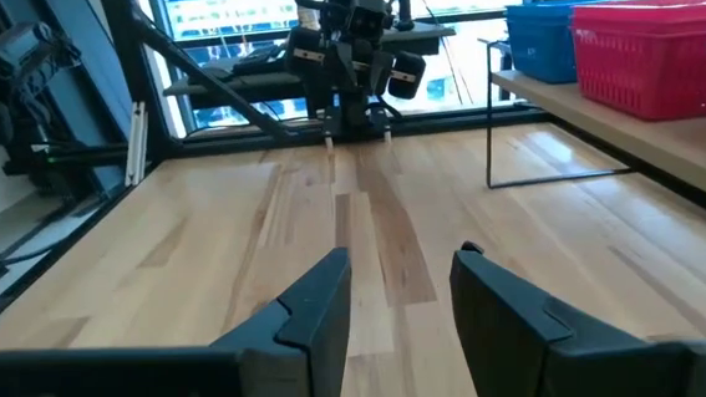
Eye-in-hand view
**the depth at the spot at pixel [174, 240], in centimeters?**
Around 47.2 cm.

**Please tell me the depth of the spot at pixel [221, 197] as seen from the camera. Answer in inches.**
The spot at pixel [221, 197] sits about 22.6 in away.

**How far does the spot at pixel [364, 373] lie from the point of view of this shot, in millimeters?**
283 mm from the camera.

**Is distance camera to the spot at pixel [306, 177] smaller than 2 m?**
yep

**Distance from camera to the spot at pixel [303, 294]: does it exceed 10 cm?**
nope

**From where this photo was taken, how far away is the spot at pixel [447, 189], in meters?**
About 0.528 m from the camera.

